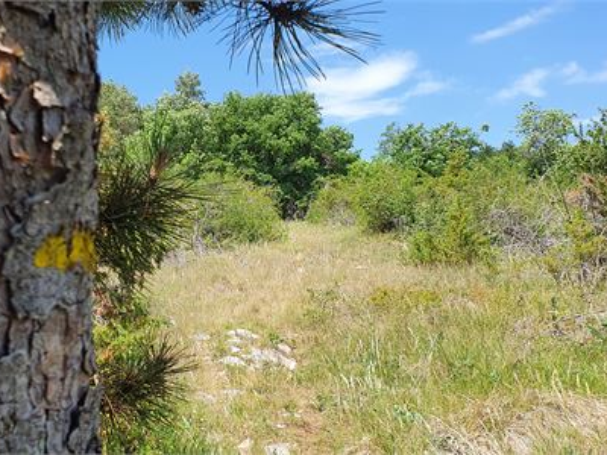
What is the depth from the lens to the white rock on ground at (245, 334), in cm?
560.9
